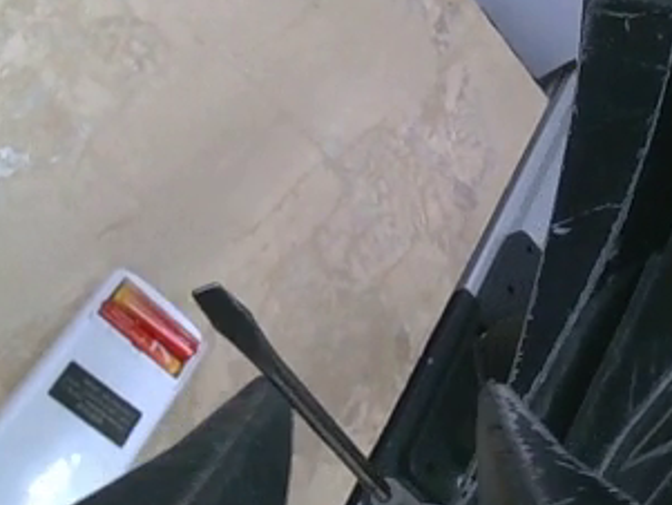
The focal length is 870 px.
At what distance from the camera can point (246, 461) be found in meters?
0.109

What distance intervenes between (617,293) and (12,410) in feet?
0.823

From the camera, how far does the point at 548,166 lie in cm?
63.9

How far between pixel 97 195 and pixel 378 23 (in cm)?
24.4

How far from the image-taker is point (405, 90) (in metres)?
0.564

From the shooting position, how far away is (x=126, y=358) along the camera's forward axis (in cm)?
37.1

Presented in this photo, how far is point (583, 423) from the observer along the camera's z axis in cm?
15.8

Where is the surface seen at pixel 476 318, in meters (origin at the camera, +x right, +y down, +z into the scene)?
(0.087, 0.040, 0.529)

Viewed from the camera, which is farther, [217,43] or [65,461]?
[217,43]

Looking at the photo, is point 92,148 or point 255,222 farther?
point 255,222

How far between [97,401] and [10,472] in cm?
4.2

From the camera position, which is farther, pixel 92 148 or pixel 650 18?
pixel 92 148

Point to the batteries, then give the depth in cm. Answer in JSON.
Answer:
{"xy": [148, 325], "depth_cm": 38.6}

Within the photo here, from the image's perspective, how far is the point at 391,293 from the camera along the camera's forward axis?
0.503 metres

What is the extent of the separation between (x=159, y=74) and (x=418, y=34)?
21.2 centimetres

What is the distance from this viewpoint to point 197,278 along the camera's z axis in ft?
1.393

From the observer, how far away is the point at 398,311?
1.651 feet

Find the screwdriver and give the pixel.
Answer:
[286,387]

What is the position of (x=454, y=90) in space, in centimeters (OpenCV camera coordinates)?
(8.3, -11.2, 59.8)
